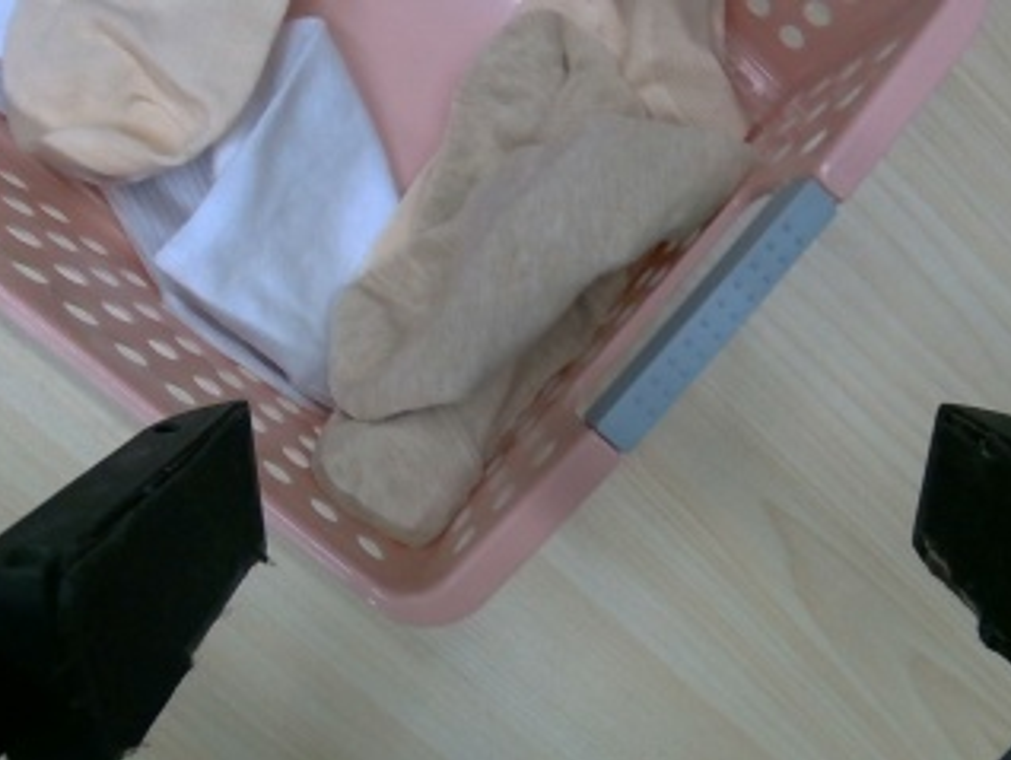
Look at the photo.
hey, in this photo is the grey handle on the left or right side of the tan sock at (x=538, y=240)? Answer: right
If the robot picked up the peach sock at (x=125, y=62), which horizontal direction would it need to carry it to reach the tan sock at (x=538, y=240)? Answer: right
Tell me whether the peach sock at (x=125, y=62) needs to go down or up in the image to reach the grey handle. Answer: down
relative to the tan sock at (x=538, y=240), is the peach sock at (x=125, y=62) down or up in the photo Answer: up
